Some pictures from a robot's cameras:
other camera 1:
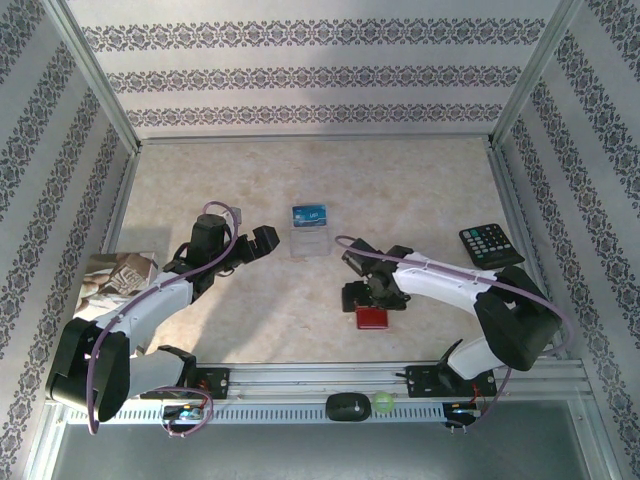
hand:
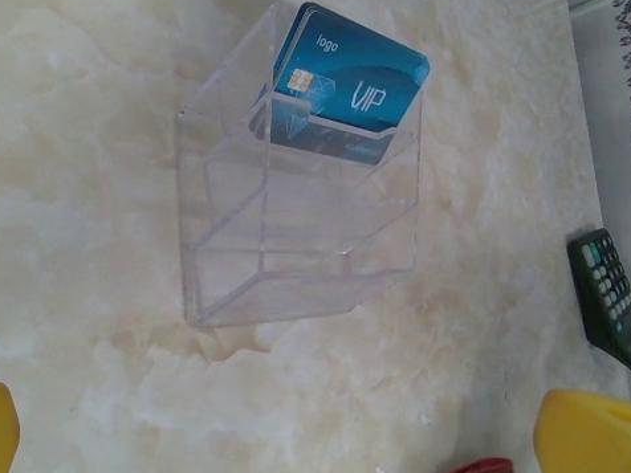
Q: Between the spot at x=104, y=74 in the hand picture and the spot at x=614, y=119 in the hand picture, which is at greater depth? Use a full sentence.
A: Of the spot at x=104, y=74 in the hand picture and the spot at x=614, y=119 in the hand picture, the one with the larger depth is the spot at x=614, y=119 in the hand picture.
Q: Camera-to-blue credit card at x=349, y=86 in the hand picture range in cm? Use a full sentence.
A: The blue credit card at x=349, y=86 in the hand picture has a depth from the camera of 22.8 centimeters.
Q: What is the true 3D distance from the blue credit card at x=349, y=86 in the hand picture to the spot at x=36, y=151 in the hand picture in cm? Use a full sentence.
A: The distance from the blue credit card at x=349, y=86 in the hand picture to the spot at x=36, y=151 in the hand picture is 13.0 centimeters.
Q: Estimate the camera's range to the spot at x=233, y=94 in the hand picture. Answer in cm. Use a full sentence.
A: The picture puts the spot at x=233, y=94 in the hand picture at a depth of 20.6 centimeters.
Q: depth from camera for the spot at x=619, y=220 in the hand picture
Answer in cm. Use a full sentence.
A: The camera sees the spot at x=619, y=220 in the hand picture at a depth of 73.3 centimeters.
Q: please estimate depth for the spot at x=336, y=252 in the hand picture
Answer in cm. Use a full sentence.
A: Looking through the camera, the spot at x=336, y=252 in the hand picture is about 29.1 centimeters away.
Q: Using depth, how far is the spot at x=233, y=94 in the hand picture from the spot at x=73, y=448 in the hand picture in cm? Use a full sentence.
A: The direct distance between the spot at x=233, y=94 in the hand picture and the spot at x=73, y=448 in the hand picture works out to 14.3 centimeters.
